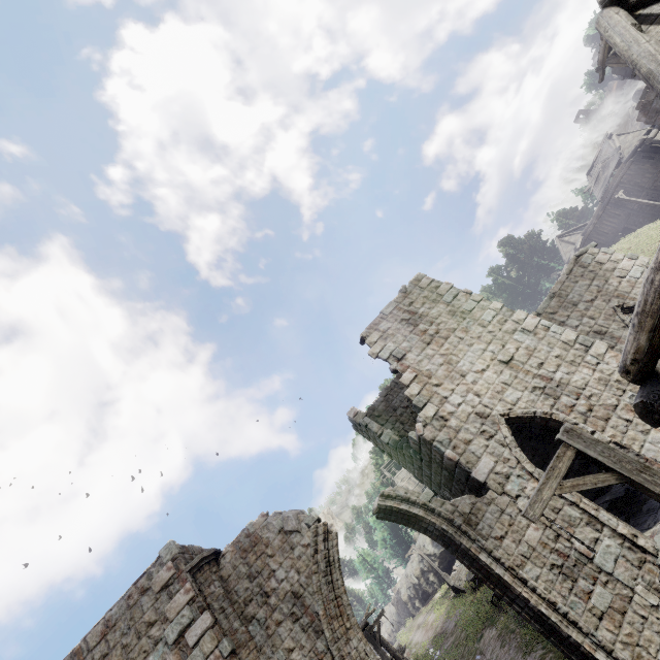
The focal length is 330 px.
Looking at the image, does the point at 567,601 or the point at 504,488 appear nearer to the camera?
the point at 567,601

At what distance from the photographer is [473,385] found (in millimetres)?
10750

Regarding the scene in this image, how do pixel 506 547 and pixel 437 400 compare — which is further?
pixel 437 400

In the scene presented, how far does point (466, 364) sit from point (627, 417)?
14.3 feet

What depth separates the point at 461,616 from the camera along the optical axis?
71.1ft

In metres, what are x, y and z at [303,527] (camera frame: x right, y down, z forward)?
(-0.75, 5.64, 9.42)

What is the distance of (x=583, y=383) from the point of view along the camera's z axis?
9.98 metres

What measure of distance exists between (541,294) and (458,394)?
197 ft

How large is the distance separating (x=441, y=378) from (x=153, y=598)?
10433mm

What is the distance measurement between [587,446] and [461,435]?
534 cm

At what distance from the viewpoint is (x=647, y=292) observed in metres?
4.17

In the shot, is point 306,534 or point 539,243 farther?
point 539,243

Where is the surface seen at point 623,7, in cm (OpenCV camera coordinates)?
(639, -702, 718)

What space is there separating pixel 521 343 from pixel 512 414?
8.75ft

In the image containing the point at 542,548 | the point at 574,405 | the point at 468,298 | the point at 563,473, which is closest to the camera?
the point at 563,473

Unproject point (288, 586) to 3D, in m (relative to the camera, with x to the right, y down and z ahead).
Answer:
(-1.10, 6.72, 8.66)

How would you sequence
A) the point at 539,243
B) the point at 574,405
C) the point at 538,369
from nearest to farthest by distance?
the point at 574,405 → the point at 538,369 → the point at 539,243

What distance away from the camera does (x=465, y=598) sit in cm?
2470

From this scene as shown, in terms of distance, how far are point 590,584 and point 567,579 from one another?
0.43 m

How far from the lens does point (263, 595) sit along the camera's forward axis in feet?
28.4

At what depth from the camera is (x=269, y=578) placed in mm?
8867

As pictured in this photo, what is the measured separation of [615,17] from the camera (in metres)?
6.82

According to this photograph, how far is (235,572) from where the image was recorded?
9.12 meters
